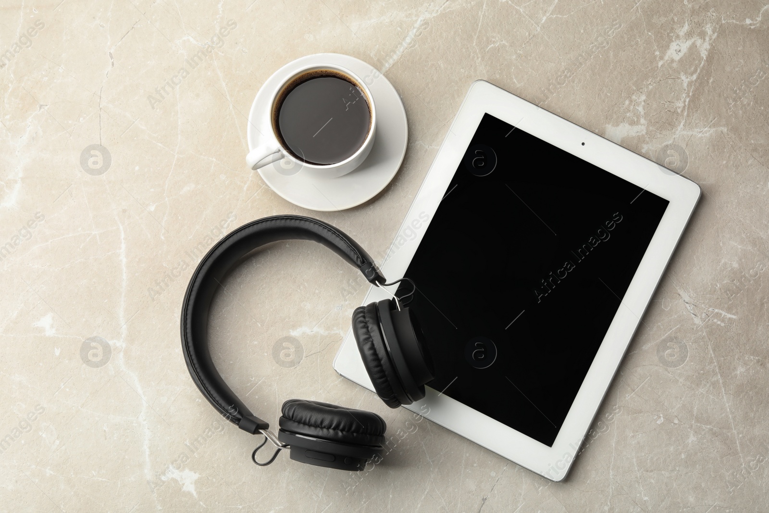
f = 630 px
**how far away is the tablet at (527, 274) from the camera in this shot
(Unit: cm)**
Approx. 48.0 cm

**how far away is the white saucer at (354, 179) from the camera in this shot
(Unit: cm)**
Approx. 48.0 cm

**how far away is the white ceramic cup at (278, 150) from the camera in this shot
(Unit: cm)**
Approx. 44.6 cm

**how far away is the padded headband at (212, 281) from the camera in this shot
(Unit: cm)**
Approx. 45.5 cm

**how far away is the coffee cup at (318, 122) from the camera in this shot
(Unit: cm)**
Approx. 45.9 cm

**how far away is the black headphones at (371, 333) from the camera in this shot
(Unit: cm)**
Approx. 41.9 cm

